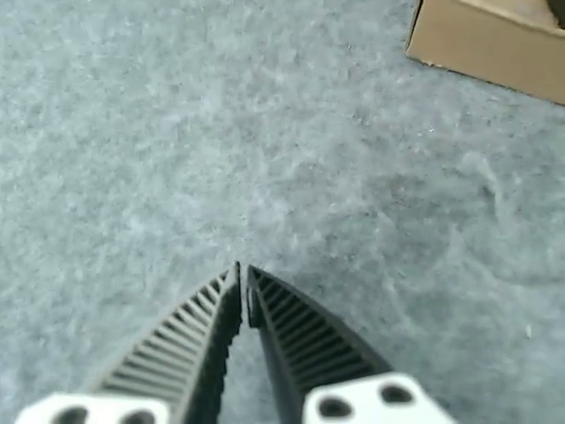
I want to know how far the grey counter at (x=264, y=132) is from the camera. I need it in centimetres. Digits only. 18.4
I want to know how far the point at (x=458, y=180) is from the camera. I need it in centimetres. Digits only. 16.7
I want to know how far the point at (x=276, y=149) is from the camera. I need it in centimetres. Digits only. 18.0
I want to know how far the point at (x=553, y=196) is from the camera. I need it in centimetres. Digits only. 16.0
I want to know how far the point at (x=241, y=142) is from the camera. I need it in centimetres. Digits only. 18.3
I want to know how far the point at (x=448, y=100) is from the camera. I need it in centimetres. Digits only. 17.9
